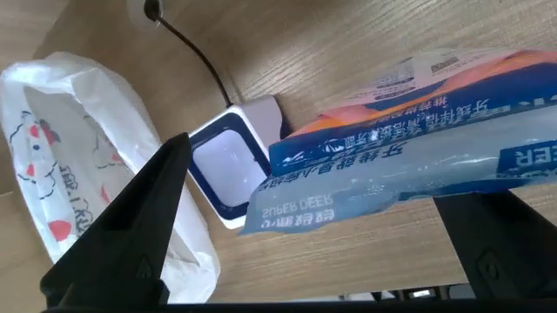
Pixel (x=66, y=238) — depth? around 33.9 centimeters
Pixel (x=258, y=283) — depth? around 33.4 centimeters
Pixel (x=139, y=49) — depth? around 34.4 centimeters
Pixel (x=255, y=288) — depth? around 33.9 centimeters
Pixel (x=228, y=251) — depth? around 34.6 centimeters
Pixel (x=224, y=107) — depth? around 30.2 centimeters
